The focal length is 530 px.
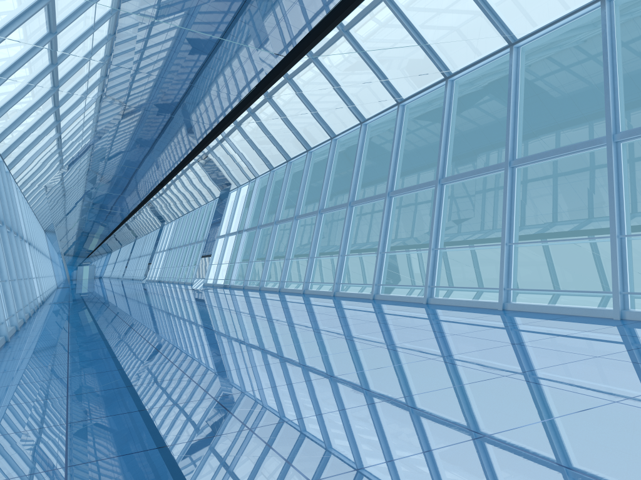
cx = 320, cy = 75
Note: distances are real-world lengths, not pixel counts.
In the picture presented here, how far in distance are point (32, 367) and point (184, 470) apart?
4.47 m

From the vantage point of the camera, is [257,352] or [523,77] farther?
[523,77]

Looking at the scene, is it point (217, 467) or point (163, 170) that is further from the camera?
point (163, 170)

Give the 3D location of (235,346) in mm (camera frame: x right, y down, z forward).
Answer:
(-1037, 3299, 6430)

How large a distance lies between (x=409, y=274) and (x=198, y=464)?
37.8 meters

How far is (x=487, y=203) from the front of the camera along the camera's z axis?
45.4 metres

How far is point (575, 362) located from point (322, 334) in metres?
3.43

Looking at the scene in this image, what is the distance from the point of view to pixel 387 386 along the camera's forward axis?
13.1ft

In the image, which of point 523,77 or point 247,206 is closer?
point 247,206

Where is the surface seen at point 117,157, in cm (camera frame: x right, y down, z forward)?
(-549, 224, 1431)

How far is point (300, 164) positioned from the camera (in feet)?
130

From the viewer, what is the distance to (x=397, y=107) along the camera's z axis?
44.0ft

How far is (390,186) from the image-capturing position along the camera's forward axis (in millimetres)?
12531

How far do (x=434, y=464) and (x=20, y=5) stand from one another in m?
6.57

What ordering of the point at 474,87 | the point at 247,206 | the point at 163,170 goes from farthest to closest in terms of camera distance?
the point at 474,87
the point at 247,206
the point at 163,170

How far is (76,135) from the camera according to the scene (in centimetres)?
1254

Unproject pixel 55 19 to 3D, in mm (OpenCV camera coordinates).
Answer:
(-3448, -730, 6893)

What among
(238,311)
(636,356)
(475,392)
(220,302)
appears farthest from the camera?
(220,302)

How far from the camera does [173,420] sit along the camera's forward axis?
3.52 meters

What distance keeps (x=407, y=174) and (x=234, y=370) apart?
37923mm

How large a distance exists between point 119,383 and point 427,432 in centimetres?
317

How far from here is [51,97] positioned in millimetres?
10033

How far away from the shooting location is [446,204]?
4283cm
